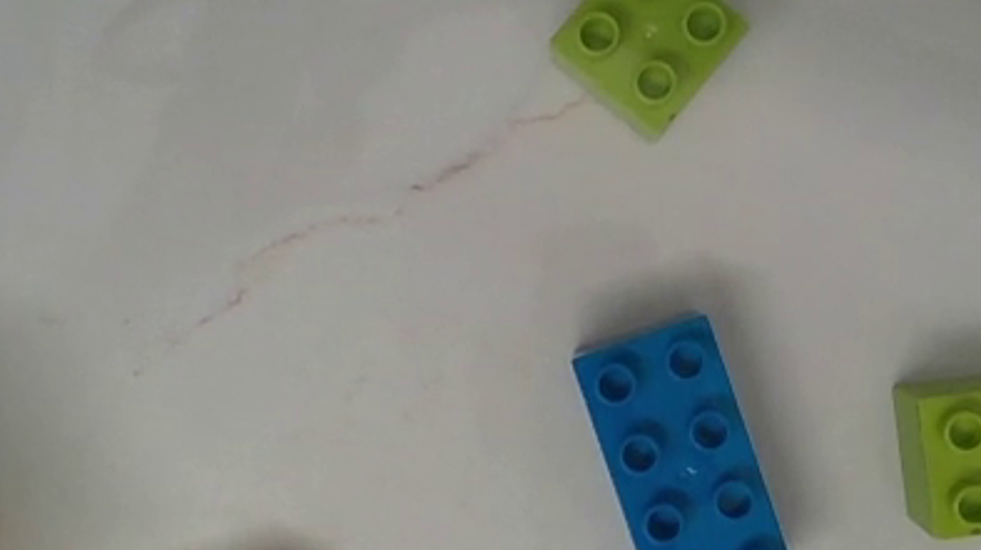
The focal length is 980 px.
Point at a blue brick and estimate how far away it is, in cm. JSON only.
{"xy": [658, 394], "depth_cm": 21.4}
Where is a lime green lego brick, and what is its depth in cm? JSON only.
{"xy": [653, 33], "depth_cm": 21.1}
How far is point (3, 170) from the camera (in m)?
0.241
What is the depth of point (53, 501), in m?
0.243
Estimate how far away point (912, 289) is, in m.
0.229
